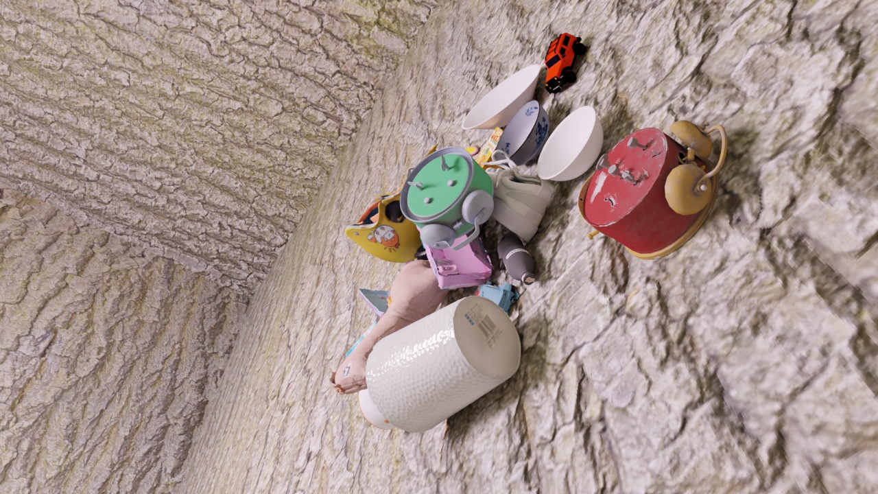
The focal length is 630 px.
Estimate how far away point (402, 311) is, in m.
0.916
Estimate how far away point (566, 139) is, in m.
0.806
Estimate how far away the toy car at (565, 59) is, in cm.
102.0
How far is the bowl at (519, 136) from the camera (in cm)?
99.4
